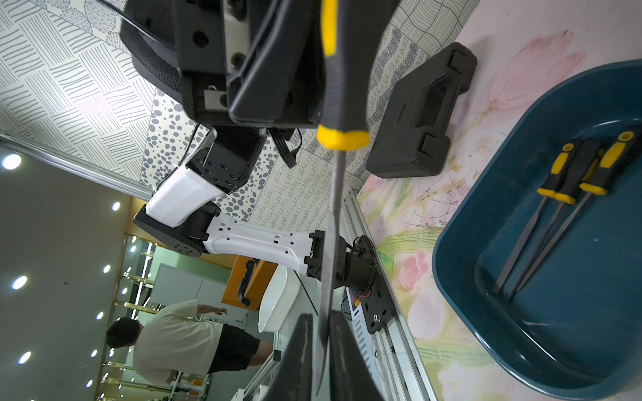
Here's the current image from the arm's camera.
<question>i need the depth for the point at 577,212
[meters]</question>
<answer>The camera is 0.220 m from the point at 577,212.</answer>
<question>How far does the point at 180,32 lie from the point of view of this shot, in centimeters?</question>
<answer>Its depth is about 10.1 cm.</answer>
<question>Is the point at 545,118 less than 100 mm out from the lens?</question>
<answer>No</answer>
